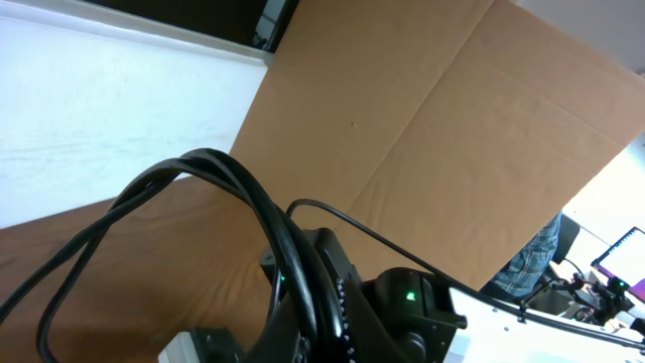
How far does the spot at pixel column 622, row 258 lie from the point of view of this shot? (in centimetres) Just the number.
301.5
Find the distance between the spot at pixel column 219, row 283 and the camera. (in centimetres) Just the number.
68.2
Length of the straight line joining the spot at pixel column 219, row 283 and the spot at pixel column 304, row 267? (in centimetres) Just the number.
66.4
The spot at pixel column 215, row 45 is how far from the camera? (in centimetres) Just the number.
71.9
